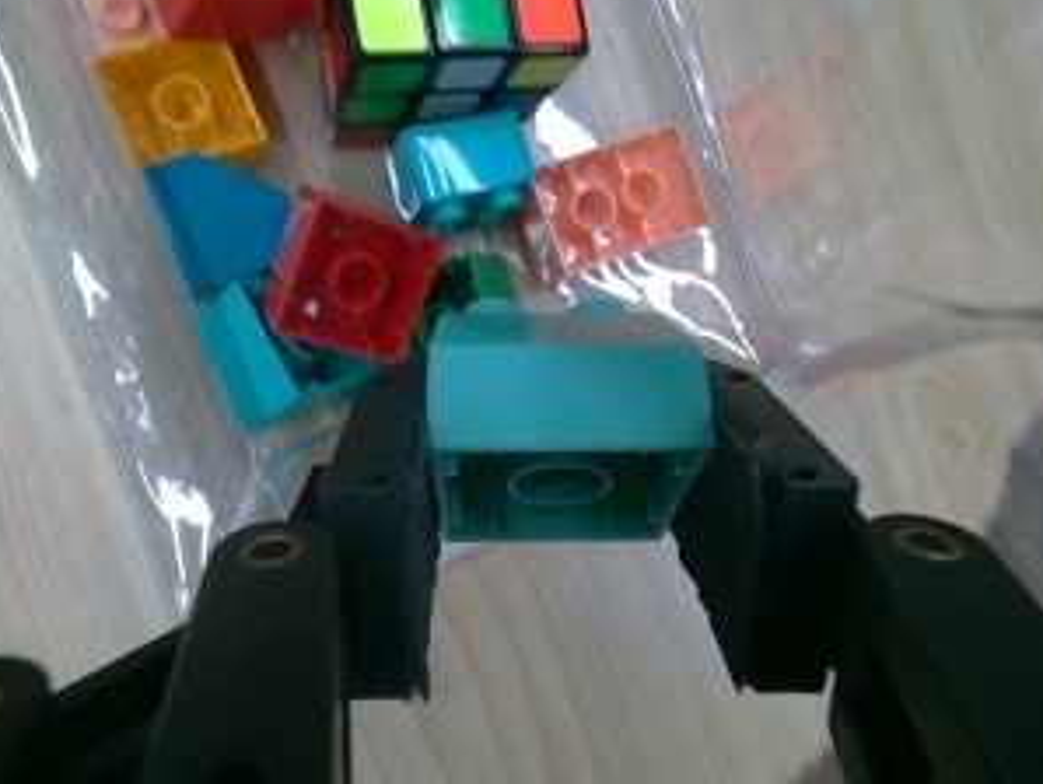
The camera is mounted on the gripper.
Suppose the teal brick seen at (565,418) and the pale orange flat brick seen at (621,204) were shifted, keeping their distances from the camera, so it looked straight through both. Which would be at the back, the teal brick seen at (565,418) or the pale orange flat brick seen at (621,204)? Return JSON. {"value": "the pale orange flat brick"}
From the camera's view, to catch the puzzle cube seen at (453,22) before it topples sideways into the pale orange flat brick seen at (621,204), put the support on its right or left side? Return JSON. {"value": "right"}
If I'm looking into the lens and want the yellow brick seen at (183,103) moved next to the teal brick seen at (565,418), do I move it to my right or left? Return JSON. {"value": "left"}
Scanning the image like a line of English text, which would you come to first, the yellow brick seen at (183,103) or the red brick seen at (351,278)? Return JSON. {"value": "the yellow brick"}
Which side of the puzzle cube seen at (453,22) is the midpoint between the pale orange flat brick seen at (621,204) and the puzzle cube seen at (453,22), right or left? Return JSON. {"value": "right"}
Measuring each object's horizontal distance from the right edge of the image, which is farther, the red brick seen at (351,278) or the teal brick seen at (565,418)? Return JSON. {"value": "the red brick"}
